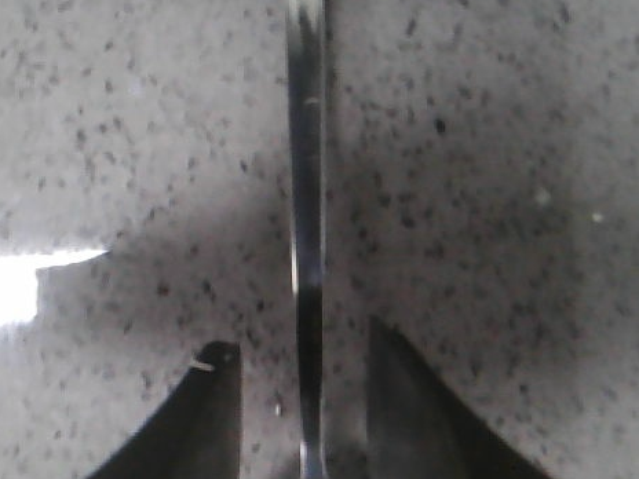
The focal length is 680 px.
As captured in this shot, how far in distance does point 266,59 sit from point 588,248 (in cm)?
8.0

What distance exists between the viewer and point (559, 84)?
14.2cm

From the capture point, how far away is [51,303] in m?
0.141

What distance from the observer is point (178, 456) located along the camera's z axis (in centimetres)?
7.9

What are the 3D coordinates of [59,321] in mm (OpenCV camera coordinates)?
(-54, 17, 142)

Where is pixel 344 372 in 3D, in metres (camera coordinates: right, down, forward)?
(0.005, 0.029, 0.150)

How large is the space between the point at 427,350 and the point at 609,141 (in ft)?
0.193

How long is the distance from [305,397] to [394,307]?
27mm

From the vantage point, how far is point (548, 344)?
15.3 cm

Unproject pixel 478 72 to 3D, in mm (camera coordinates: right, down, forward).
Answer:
(33, -35, 140)

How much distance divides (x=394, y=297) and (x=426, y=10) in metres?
0.060

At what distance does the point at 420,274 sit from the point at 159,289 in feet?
0.183

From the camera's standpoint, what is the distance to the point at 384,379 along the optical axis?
3.96 inches

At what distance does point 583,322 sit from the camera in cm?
15.3

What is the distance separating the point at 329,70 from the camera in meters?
0.137

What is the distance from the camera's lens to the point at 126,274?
141mm

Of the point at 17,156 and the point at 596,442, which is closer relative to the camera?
the point at 17,156

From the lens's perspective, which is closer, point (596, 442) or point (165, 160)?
point (165, 160)

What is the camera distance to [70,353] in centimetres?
14.3

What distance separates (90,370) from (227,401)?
2.35 inches
